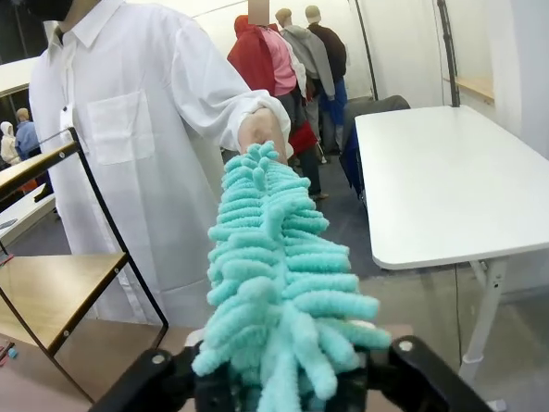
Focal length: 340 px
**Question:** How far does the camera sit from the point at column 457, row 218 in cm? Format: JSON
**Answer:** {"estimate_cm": 61.9}

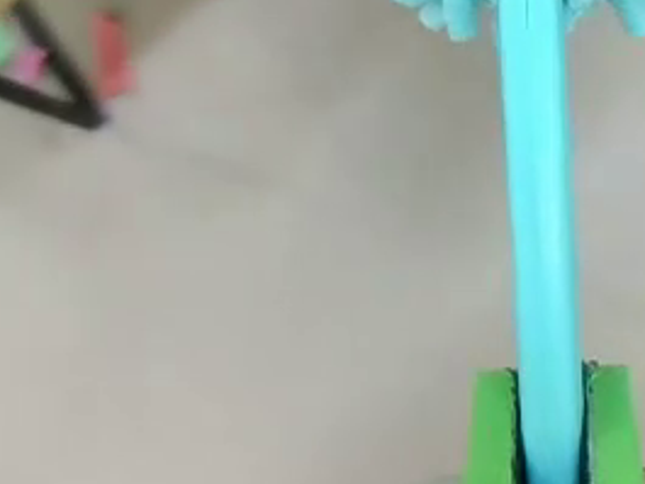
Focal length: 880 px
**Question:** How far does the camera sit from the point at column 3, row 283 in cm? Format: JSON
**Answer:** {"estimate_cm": 47.6}

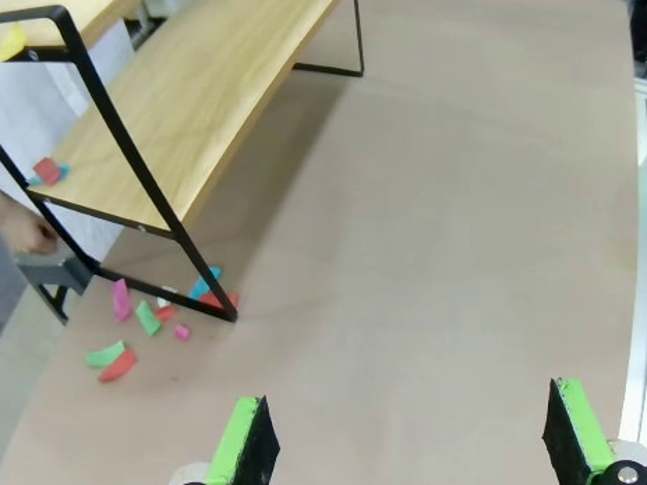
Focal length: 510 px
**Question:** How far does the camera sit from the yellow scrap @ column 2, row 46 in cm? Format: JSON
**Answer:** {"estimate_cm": 24.8}

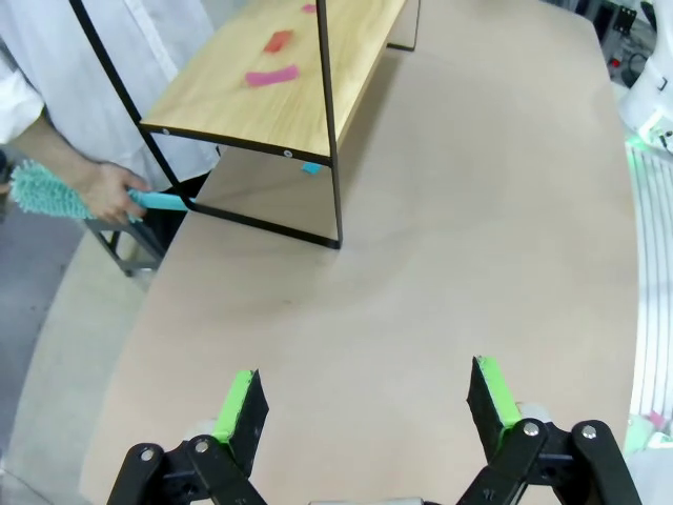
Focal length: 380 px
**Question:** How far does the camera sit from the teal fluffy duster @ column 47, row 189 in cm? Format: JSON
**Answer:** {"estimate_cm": 53.9}

